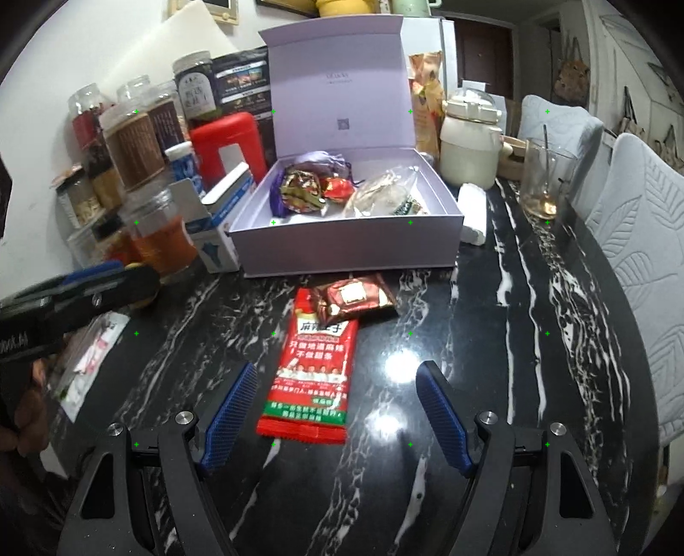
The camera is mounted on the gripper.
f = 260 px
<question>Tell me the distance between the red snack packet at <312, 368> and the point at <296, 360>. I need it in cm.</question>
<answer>I get 1.4 cm.</answer>
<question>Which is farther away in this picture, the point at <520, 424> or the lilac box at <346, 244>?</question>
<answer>Probably the lilac box at <346, 244>.</answer>
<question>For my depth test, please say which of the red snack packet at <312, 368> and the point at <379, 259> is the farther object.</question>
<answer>The more distant is the point at <379, 259>.</answer>
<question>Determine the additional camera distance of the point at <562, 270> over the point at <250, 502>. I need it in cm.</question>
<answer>10.2 cm more distance.</answer>
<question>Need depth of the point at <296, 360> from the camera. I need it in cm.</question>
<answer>Somewhere near 18.2 cm.</answer>
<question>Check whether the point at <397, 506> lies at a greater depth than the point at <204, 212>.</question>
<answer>No</answer>
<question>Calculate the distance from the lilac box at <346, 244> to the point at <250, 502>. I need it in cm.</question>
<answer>About 22.0 cm apart.</answer>
